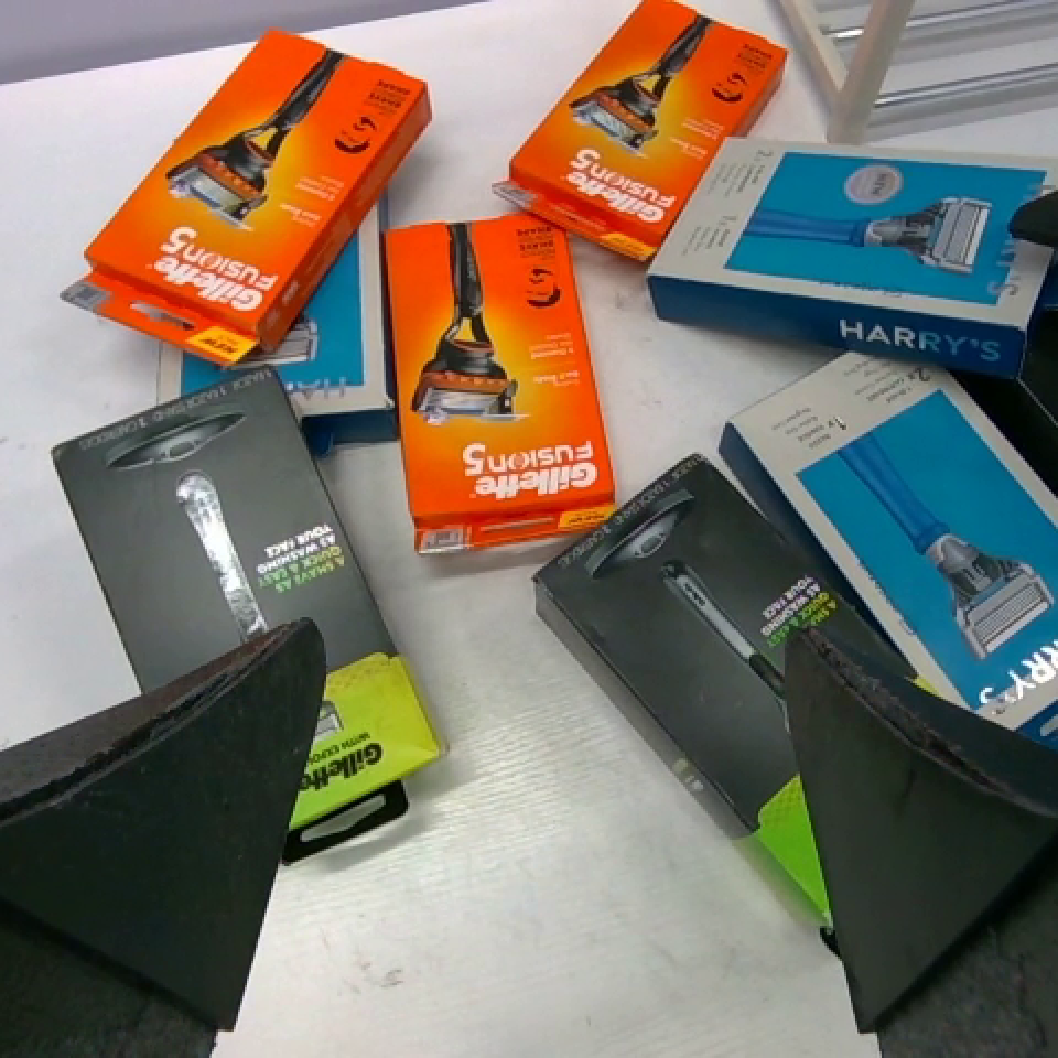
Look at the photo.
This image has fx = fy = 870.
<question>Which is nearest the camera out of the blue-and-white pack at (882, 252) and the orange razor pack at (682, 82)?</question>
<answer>blue-and-white pack</answer>
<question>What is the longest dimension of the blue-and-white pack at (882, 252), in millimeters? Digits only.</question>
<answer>184</answer>
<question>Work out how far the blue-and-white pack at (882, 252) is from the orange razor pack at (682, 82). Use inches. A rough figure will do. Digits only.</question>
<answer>7</answer>
